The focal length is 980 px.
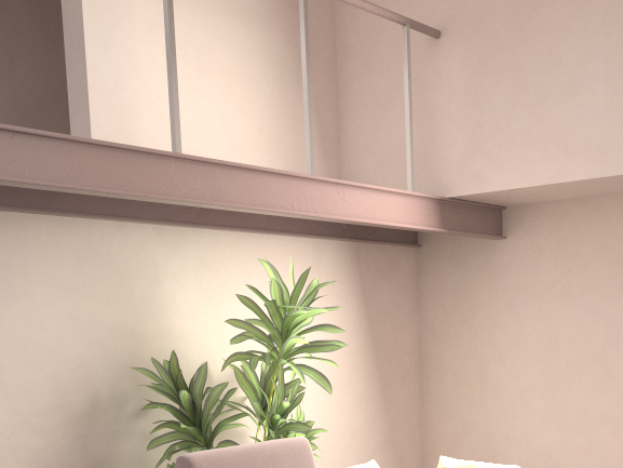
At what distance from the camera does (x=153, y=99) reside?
5.53 meters

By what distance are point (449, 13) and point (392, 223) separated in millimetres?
1371

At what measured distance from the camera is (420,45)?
20.5ft

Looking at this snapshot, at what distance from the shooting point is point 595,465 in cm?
598

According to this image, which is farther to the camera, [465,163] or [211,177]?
[465,163]

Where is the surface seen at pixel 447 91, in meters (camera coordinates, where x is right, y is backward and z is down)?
(0.82, -6.11, -0.83)

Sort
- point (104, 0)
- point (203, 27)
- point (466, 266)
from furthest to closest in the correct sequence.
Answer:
point (466, 266) → point (203, 27) → point (104, 0)

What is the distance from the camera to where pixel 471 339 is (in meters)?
6.67

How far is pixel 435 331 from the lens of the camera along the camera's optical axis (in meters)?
6.87

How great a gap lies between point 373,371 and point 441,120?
1.67 m

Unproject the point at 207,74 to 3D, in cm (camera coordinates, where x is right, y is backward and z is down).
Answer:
(-56, -584, -85)

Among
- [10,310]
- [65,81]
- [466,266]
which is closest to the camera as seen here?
[10,310]

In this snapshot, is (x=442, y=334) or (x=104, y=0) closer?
(x=104, y=0)

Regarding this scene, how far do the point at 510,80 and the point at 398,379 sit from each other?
7.01 ft

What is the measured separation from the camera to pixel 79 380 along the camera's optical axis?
4836 mm

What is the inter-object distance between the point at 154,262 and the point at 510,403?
261 cm

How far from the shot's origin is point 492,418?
651 cm

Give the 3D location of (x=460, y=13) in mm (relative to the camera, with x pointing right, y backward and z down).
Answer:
(884, -6082, -1257)

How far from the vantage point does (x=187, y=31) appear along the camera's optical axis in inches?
227

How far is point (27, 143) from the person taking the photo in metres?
3.98

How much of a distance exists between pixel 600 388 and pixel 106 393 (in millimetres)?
3036

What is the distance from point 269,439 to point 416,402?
217 cm

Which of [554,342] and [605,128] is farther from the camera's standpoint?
[554,342]
